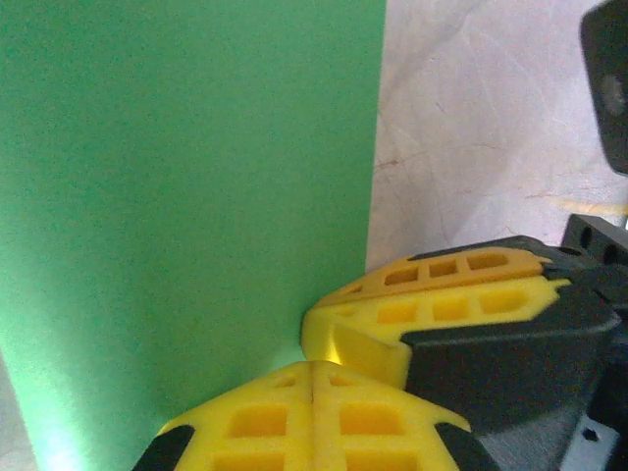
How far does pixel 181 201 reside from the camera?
75 millimetres

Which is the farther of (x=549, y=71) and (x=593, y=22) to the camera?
(x=549, y=71)

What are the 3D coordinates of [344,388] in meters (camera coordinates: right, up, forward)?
(0.007, -0.030, 0.075)

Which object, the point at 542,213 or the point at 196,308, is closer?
the point at 196,308

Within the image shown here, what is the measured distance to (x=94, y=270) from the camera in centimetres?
6.8

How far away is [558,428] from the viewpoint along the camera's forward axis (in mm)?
75

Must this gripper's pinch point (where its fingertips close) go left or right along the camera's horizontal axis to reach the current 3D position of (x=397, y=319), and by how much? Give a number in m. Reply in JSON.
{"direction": "right", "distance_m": 0.021}

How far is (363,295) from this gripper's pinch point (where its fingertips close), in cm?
2.7

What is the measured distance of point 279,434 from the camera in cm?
7.2

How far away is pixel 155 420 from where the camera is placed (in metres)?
0.090

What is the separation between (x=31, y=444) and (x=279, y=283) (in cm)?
6.2

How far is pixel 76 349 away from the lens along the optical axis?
0.070 m

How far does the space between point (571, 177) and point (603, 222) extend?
8.1cm

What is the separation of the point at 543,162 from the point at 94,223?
0.575 ft

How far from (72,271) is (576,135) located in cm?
20.8

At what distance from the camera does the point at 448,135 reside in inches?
4.89

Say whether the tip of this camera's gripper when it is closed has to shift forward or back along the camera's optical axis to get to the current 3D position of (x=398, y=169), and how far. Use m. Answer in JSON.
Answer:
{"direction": "forward", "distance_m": 0.023}

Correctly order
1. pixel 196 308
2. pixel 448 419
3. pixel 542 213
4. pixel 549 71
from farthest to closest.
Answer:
pixel 542 213 > pixel 549 71 > pixel 196 308 > pixel 448 419

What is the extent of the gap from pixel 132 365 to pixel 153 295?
0.051 feet

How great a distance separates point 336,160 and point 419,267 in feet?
0.135

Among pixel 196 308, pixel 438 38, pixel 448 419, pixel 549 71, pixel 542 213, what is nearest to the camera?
pixel 448 419

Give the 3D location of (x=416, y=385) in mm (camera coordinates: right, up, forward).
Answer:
(22, -30, 77)

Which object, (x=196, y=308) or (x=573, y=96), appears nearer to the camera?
(x=196, y=308)

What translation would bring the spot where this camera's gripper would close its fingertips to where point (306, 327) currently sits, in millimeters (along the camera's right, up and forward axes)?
(-1, 10, 15)

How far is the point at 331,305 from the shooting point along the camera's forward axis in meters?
0.106

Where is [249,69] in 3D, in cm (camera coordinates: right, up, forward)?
(-1.2, 3.3, 7.6)

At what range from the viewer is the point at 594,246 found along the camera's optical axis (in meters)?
0.112
